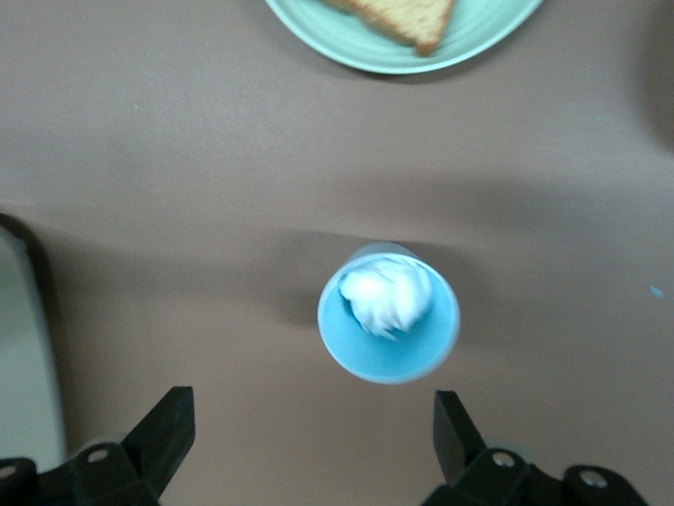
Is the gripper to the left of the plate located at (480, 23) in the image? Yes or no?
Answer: Yes.
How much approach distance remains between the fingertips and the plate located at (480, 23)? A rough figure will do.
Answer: Looks like 11 cm.
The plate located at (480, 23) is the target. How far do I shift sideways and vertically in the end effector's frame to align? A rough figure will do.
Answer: Move 10 cm to the right and 20 cm up.
